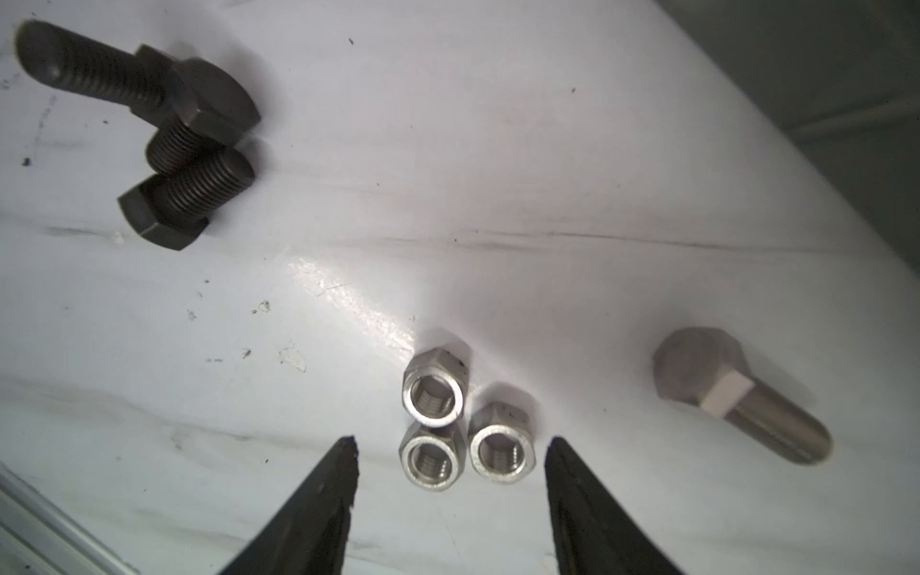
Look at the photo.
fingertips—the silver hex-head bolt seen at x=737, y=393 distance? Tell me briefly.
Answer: Something like 3.2 inches.
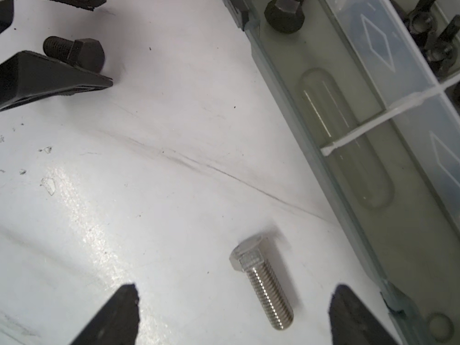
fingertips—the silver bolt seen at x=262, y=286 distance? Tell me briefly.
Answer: Something like 3.9 inches.
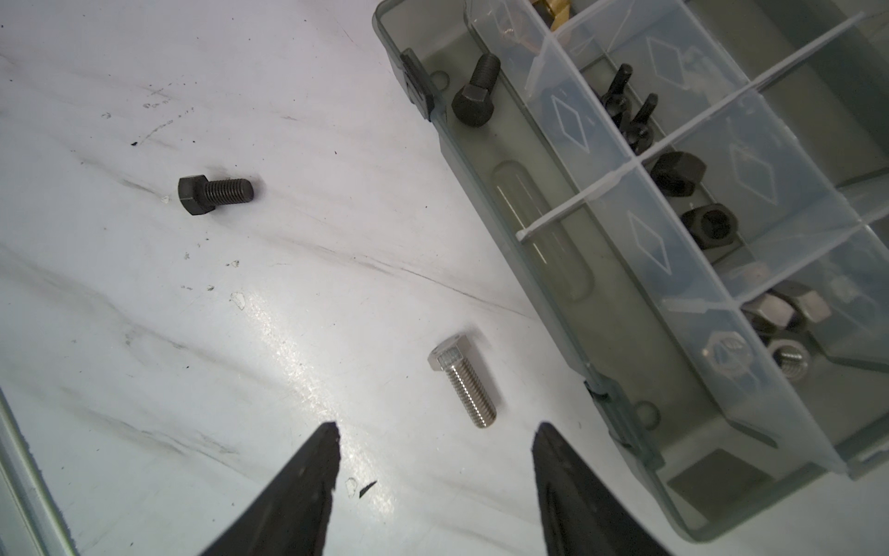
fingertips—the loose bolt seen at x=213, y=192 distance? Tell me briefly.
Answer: Something like 8.4 inches.
